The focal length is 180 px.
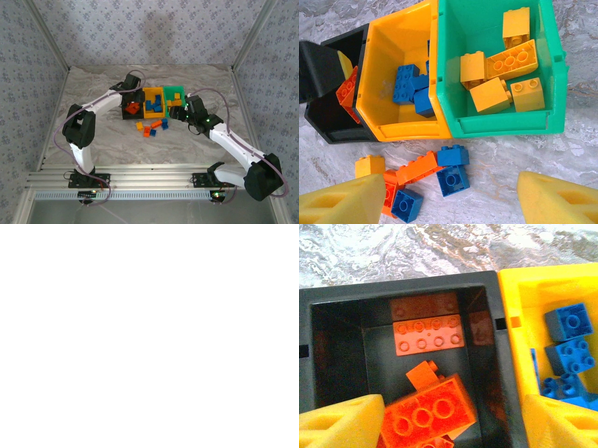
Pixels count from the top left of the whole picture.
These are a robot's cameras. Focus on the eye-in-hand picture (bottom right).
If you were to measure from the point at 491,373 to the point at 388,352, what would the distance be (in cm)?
10.1

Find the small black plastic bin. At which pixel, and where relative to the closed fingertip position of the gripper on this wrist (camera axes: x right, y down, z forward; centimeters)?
(402, 282), offset (-3.0, -6.7, 1.5)

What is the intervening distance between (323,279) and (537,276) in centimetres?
19.3

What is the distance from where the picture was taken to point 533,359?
6.59 inches

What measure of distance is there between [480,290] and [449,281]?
0.069 ft

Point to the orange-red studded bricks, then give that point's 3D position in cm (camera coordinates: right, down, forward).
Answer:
(427, 408), at (-1.6, 4.9, 12.4)

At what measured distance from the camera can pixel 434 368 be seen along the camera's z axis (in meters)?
0.15

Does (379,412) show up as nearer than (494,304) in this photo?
Yes

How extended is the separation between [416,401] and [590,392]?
0.18 m

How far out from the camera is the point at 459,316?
177 mm

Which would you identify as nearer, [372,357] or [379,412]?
[379,412]

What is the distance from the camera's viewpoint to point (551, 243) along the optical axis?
213mm

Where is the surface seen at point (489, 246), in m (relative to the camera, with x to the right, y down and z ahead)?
(0.043, -0.101, 0.203)

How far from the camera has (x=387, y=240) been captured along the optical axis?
0.626 ft

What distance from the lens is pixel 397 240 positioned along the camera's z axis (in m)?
0.19

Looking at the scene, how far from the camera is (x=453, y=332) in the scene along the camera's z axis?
17.4cm

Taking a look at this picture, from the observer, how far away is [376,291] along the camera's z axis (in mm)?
106

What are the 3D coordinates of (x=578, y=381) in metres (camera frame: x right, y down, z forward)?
(0.114, 0.040, 0.161)

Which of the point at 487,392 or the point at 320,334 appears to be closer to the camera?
the point at 320,334
